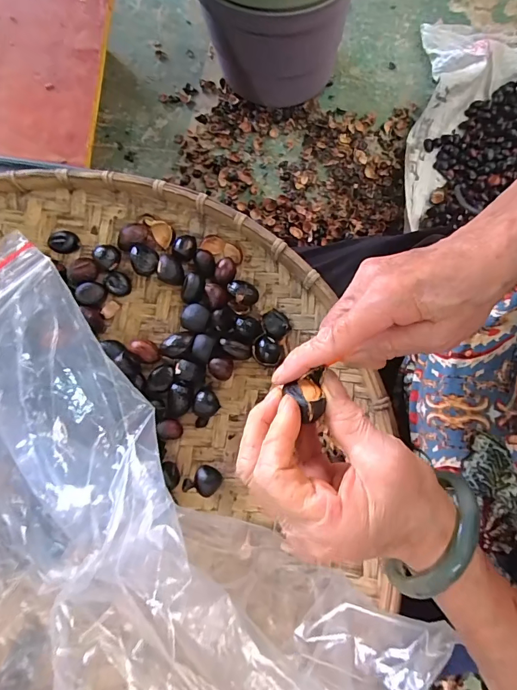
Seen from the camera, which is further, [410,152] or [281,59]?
[410,152]

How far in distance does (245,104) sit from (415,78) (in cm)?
38.1

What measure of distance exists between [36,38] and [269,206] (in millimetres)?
440

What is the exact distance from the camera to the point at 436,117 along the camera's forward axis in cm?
75.7

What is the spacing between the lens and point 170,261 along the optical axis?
357mm

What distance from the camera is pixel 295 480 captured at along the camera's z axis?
0.625 feet

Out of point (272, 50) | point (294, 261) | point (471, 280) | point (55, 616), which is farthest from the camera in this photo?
point (272, 50)

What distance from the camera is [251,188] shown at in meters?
0.795

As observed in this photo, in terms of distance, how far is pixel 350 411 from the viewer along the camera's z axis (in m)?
0.215

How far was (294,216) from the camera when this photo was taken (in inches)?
30.58

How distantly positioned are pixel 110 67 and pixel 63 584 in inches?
37.35

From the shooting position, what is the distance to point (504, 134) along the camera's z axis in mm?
734

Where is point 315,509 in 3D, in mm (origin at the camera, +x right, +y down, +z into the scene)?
(26, 70, 186)

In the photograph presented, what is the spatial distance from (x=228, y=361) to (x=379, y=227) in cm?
54.7

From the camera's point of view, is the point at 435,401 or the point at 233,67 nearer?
the point at 435,401

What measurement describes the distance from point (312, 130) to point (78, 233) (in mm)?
608

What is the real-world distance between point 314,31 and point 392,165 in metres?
0.285

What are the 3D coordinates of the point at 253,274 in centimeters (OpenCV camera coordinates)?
(-0.3, -6.7, 36.8)

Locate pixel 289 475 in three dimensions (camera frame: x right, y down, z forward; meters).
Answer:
(0.015, 0.057, 0.191)

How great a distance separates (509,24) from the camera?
2.578 ft

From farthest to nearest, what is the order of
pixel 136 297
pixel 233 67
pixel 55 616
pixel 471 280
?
1. pixel 233 67
2. pixel 136 297
3. pixel 55 616
4. pixel 471 280

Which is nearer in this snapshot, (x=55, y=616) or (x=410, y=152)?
(x=55, y=616)

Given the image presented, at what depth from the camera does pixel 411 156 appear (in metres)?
0.742
